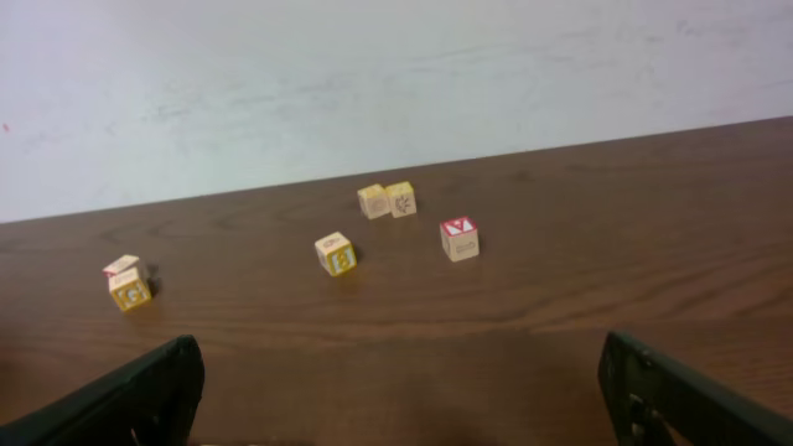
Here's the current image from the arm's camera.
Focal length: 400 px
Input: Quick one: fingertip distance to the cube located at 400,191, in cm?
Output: 38.3 cm
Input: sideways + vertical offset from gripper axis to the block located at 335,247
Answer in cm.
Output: left 6.0 cm, down 11.9 cm
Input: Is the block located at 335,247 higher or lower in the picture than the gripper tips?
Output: higher
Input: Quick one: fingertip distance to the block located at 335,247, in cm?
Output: 31.3 cm
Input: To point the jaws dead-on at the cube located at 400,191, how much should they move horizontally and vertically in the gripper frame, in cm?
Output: right 0.7 cm, down 9.3 cm
